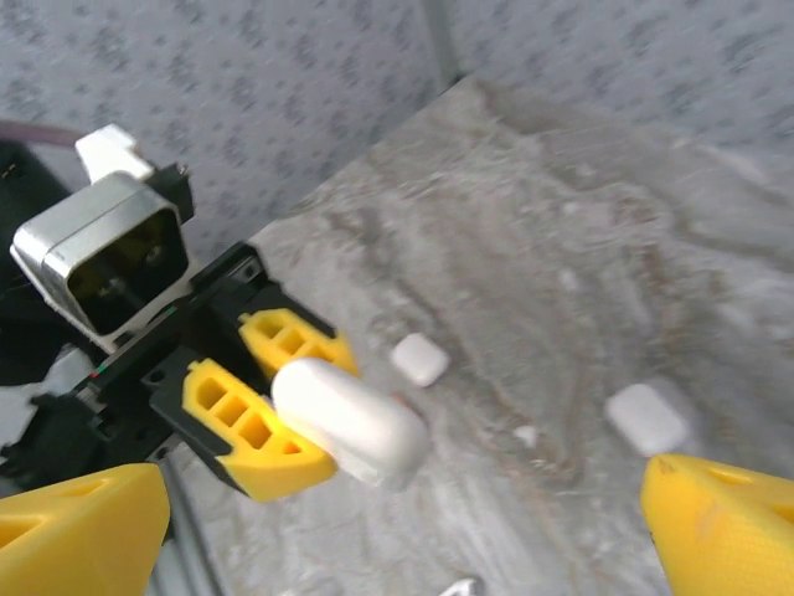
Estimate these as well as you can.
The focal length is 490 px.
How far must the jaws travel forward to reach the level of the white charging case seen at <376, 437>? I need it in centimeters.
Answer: 5.5 centimeters
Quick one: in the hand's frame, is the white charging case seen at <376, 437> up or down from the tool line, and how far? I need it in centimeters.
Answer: down 3.8 centimeters
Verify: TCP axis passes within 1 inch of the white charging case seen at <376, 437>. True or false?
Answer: false
